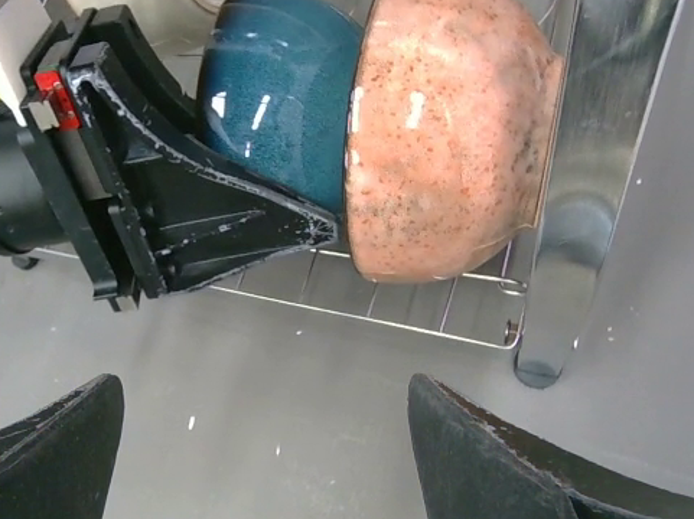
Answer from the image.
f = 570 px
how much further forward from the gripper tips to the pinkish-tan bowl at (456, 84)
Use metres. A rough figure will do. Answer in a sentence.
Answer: Measured along the approach axis, the fingertips are short of the pinkish-tan bowl at (456, 84) by 0.09 metres.
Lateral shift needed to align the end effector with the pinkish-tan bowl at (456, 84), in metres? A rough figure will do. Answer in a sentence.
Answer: The lateral shift required before the jaws line up with the pinkish-tan bowl at (456, 84) is 0.06 metres to the right.
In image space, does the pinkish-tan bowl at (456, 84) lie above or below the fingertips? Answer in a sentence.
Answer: In the camera image, the pinkish-tan bowl at (456, 84) is above the fingertips.
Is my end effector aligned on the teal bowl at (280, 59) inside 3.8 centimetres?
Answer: yes
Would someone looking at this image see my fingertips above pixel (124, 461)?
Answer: Yes.
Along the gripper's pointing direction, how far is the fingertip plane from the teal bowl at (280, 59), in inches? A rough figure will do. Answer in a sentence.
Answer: The approach-axis offset between the TCP and the teal bowl at (280, 59) is 5 inches.
